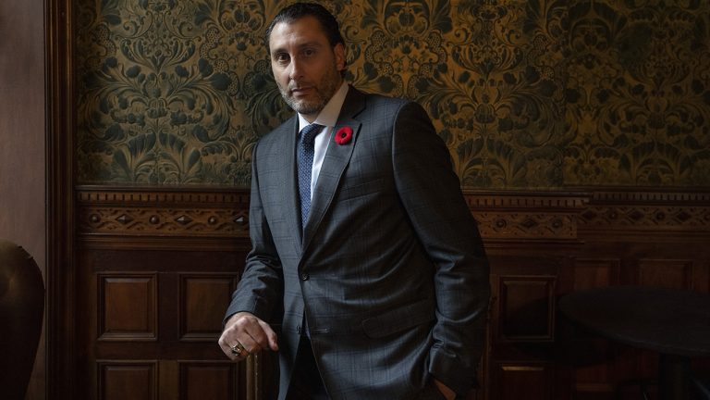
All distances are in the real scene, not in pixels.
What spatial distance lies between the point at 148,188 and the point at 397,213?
0.99m

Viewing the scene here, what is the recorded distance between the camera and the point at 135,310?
209 centimetres

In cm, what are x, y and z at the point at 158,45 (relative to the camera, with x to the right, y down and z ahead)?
(-68, -53, 203)

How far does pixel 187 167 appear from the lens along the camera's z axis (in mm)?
2055

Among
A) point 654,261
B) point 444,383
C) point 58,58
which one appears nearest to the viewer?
point 444,383

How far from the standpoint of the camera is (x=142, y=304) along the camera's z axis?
6.85ft

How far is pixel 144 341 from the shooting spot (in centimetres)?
209

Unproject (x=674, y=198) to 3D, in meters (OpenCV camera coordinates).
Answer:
(1.27, -0.01, 2.34)

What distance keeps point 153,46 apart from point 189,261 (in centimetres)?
75

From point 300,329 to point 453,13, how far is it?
1.21m

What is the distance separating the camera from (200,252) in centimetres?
208

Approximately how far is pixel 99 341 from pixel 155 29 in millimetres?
1108

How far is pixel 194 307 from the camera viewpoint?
6.88 feet

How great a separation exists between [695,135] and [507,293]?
104 centimetres

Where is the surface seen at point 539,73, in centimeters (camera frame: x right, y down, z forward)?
(64, -44, 205)

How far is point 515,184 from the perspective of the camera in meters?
2.07

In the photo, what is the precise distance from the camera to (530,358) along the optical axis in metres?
2.14

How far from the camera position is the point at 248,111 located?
6.75 feet

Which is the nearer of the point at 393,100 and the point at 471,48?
the point at 393,100

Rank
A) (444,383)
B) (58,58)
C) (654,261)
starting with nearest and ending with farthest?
(444,383) → (58,58) → (654,261)

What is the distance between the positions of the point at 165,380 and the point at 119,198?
664 mm

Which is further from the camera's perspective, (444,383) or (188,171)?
(188,171)

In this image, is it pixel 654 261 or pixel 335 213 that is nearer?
pixel 335 213
